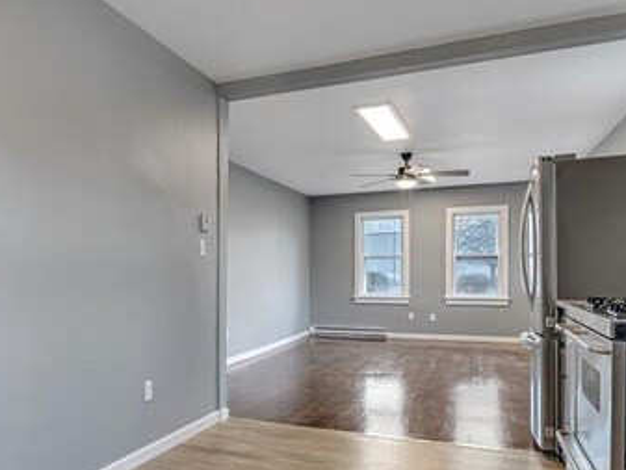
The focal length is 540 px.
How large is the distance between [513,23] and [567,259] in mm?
1358

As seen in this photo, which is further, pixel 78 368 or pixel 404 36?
pixel 404 36

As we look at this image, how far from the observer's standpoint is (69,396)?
2.38 m

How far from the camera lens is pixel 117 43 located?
288cm

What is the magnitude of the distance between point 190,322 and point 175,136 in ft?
4.00

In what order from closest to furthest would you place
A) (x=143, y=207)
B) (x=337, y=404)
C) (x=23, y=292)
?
(x=23, y=292)
(x=143, y=207)
(x=337, y=404)

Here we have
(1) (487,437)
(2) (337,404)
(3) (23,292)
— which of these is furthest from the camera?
(2) (337,404)

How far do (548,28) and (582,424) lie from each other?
2.14m

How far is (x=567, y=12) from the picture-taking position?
10.8 ft

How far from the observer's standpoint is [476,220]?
9161 millimetres

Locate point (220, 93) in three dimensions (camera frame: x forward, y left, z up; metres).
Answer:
(4.04, 0.71, 1.03)

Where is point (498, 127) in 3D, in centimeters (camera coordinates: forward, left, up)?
(572, -170, 100)

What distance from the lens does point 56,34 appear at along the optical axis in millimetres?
2421

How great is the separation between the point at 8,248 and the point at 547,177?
2964mm

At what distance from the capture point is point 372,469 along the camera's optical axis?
3006mm

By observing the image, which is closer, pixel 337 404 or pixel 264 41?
pixel 264 41

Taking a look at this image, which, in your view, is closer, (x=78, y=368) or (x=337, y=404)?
(x=78, y=368)

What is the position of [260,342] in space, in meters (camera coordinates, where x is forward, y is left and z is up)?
(7.49, 0.76, -1.51)

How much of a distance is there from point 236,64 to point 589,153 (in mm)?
4820

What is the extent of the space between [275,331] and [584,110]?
15.4 feet

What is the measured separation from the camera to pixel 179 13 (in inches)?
117

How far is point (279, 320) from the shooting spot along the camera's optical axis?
27.0 ft

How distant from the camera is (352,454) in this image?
3240 mm
